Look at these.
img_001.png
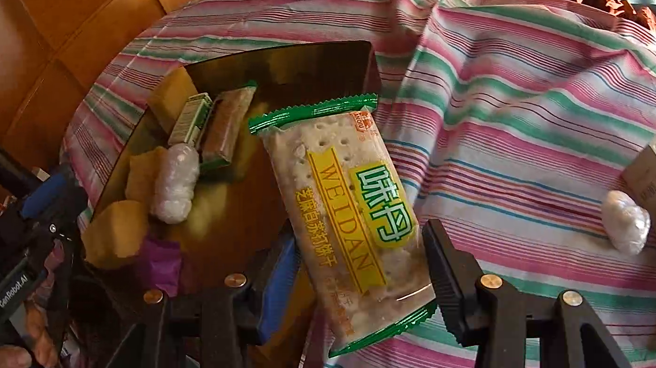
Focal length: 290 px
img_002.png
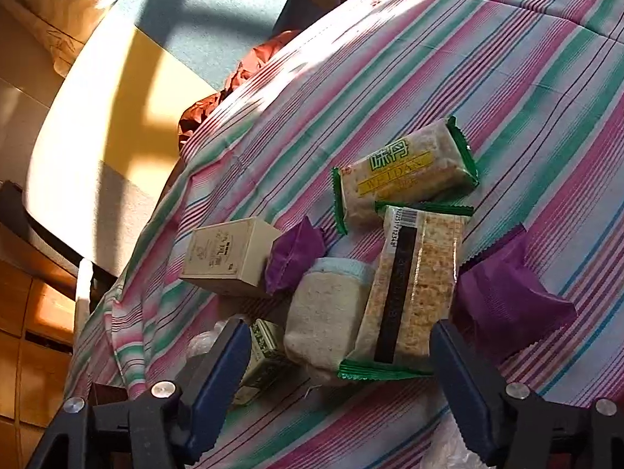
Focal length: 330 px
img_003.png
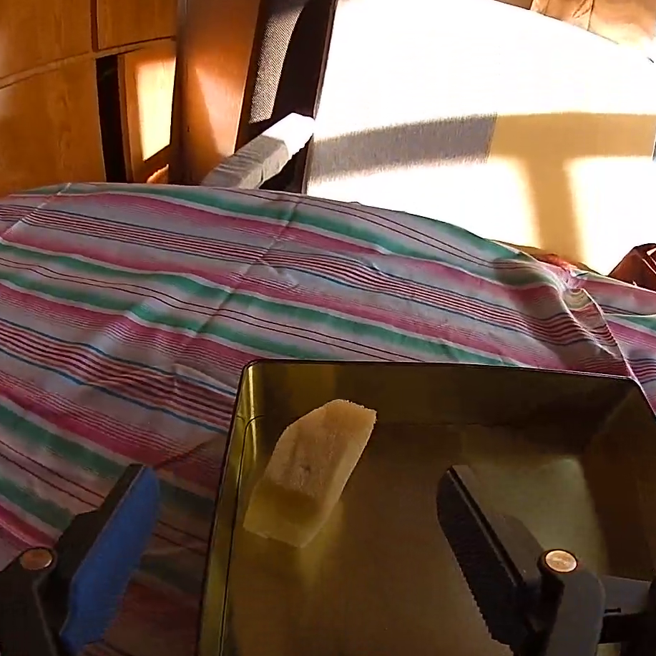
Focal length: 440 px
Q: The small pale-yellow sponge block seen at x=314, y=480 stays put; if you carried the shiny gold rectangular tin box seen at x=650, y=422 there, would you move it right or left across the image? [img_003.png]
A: Left.
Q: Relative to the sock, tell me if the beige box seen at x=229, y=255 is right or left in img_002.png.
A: Left.
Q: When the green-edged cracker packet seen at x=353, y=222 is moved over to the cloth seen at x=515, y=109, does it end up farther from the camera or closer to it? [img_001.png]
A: Farther.
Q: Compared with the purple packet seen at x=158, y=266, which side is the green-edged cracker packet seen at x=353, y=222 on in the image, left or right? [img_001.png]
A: Right.
